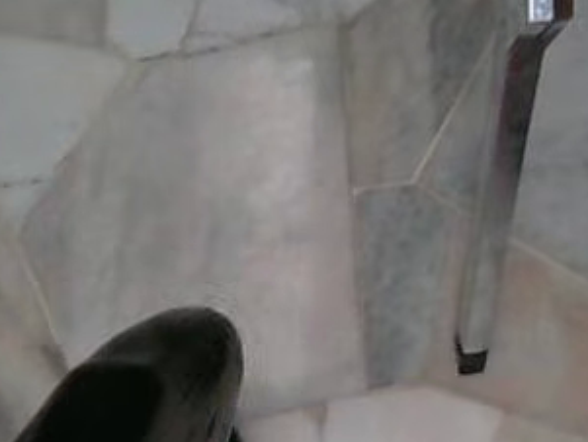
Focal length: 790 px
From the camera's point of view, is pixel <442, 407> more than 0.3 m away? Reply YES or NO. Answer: YES.
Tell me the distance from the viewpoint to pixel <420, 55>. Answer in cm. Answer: 66.2
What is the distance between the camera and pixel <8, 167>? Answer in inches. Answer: 26.4
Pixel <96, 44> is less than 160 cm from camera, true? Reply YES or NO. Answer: YES.
